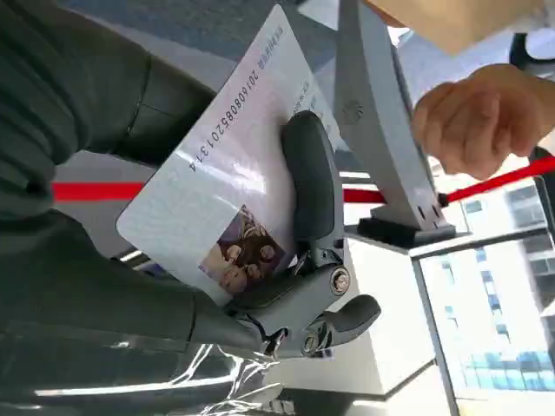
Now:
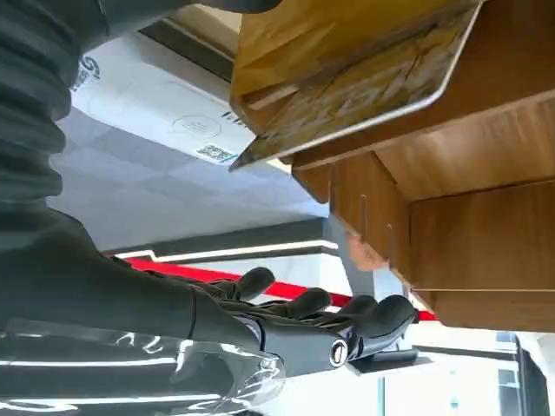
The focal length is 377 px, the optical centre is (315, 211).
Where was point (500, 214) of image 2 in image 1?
out of view
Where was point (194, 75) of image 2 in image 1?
out of view
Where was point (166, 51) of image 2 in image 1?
out of view
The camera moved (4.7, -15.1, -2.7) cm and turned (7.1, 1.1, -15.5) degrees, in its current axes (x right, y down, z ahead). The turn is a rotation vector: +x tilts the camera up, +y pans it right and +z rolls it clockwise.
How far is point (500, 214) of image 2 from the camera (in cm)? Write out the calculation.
In image 1: out of view, so can't triangulate
Depth ≈ 18.4 cm
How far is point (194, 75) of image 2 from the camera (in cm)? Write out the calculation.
In image 1: out of view, so can't triangulate
Depth ≈ 18.7 cm
